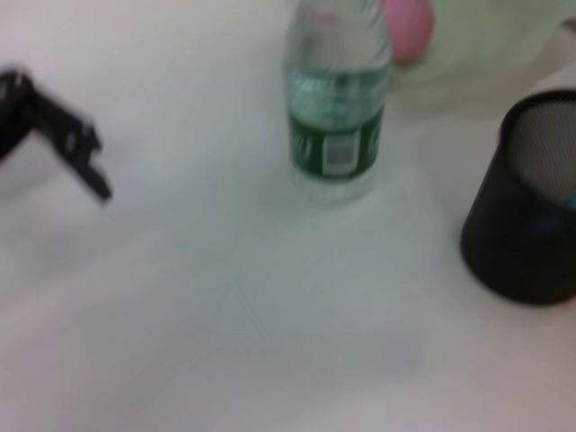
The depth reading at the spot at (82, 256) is 0.355 m.
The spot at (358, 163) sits 0.334 m from the camera.
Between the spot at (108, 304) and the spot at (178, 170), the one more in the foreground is the spot at (108, 304).
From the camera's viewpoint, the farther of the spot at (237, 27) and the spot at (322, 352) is the spot at (237, 27).
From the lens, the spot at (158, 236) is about 0.361 m away.
